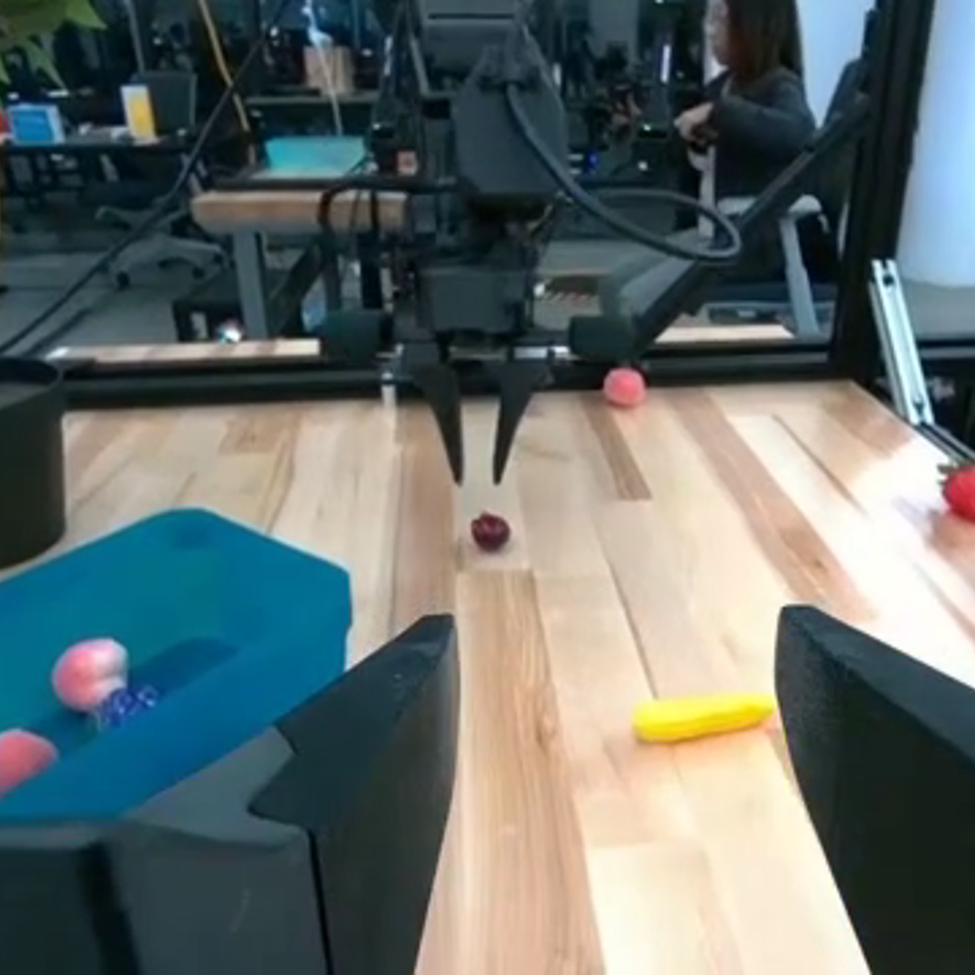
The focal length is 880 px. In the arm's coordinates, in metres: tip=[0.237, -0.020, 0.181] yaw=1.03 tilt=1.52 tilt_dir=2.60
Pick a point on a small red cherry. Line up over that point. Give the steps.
Small red cherry: at (488, 529)
Spot straight below the gripper: below the picture
Gap right in the picture ≈ -0.039 m
Gap up in the picture ≈ 0.387 m
Picture right, in the arm's axes = (cos(yaw), sin(yaw)) = (cos(1.03), sin(1.03)) = (0.515, 0.857)
Picture up, in the arm's axes = (-sin(yaw), cos(yaw)) = (-0.857, 0.515)
Move = gap right × picture right + gap up × picture up = -0.039 × (0.515, 0.857) + 0.387 × (-0.857, 0.515) = (-0.352, 0.166) m
Goal = tip + move = (0.237, -0.020) + (-0.352, 0.166) = (-0.115, 0.146) m
Length of the move = √((-0.352)² + 0.166²) = 0.389 m
Lined up before the move (within 0.02 m)? 0.389 ≥ 0.02, so no
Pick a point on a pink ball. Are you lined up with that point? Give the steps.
Pink ball: at (25, 746)
Spot straight below the gripper: below the picture
Gap right in the picture ≈ -0.205 m
Gap up in the picture ≈ 0.177 m
Picture right, in the arm's axes = (cos(yaw), sin(yaw)) = (cos(1.03), sin(1.03)) = (0.515, 0.857)
Picture up, in the arm's axes = (-sin(yaw), cos(yaw)) = (-0.857, 0.515)
Move = gap right × picture right + gap up × picture up = -0.205 × (0.515, 0.857) + 0.177 × (-0.857, 0.515) = (-0.257, -0.085) m
Goal = tip + move = (0.237, -0.020) + (-0.257, -0.085) = (-0.020, -0.105) m
Length of the move = √((-0.257)² + (-0.085)²) = 0.271 m
Lined up (within 0.02 m)? 0.271 ≥ 0.02, so no
